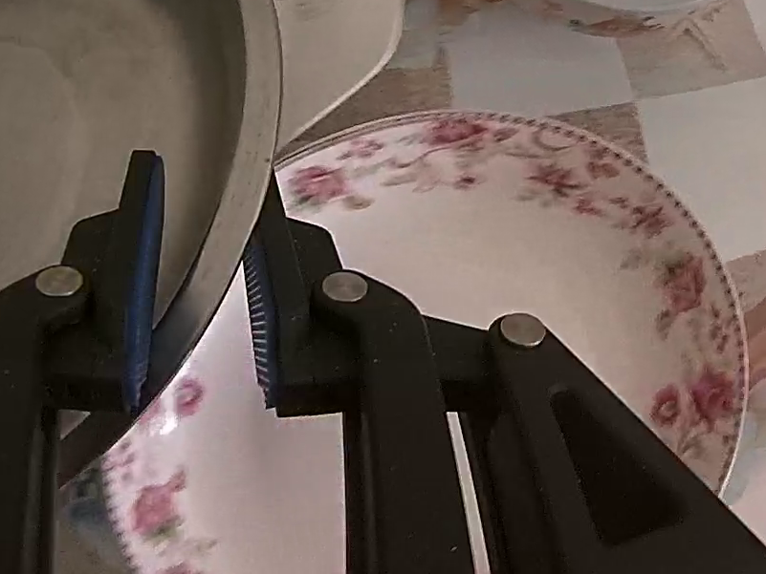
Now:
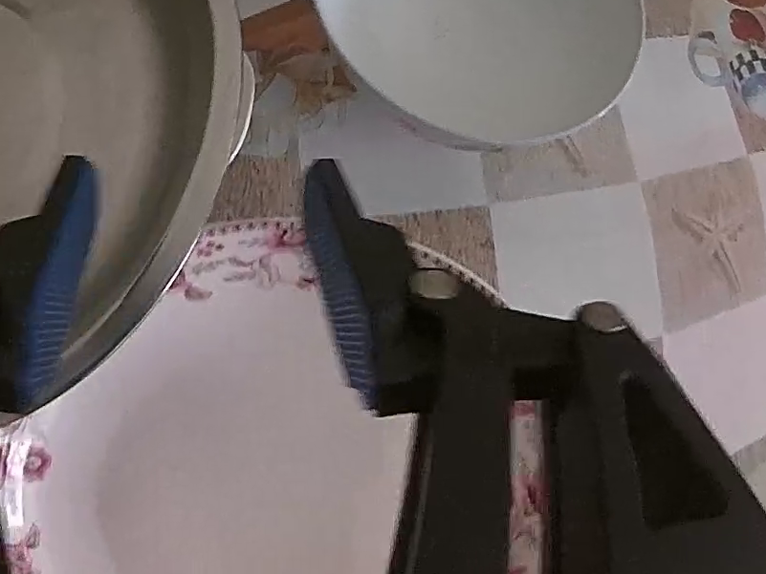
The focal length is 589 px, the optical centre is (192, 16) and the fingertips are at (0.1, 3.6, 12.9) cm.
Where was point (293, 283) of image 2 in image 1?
[451, 183]
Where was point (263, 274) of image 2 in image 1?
[422, 175]
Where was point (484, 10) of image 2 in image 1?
out of view
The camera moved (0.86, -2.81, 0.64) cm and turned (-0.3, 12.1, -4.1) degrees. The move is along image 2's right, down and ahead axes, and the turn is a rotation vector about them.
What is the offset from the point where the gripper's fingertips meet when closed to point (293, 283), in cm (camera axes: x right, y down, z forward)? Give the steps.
Same point in image 1: (451, 183)
Lens distortion: large, but it mostly cancels out here
Without the rotation = (451, 183) rotated by (0.3, -12.1, 4.1) degrees = (302, 182)
Parallax in y = 182 − 283 = -101 px
Pixels from centre = 182 − 16 = 166 px
Depth = (focal length × move down − pixels from centre × move ahead) ÷ parallax = (589 × (-2.81) − 166 × 0.64) ÷ (-101) = (-1655.09 − 106.24) ÷ (-101) = -1761.33 ÷ (-101) = 17.4 cm
Right of the camera ≈ 3.2 cm
Down from the camera ≈ 8.7 cm
From the fingertips = (right, down, depth) − fingertips = (3.2, 8.7, 17.4) − (0.1, 3.6, 12.9) = (3.1, 5.1, 4.5) cm
If I closed now, would that point be between the fingertips? no
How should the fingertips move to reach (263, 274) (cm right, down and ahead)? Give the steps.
Same point in image 1: (422, 175)
Lens distortion: large, but it mostly cancels out here
Without the rotation = (422, 175) rotated by (0.3, -12.1, 4.1) degrees = (277, 174)
Parallax in y = 174 − 274 = -100 px
Pixels from centre = 174 − 16 = 158 px
Depth = (focal length × move down − pixels from centre × move ahead) ÷ parallax = (589 × (-2.81) − 158 × 0.64) ÷ (-100) = (-1655.09 − 101.12) ÷ (-100) = -1756.21 ÷ (-100) = 17.6 cm
Right of the camera ≈ 2.3 cm
Down from the camera ≈ 8.3 cm
From the fingertips = (right, down, depth) − fingertips = (2.3, 8.3, 17.6) − (0.1, 3.6, 12.9) = (2.2, 4.7, 4.7) cm
If I closed now, would that point be between the fingertips? no
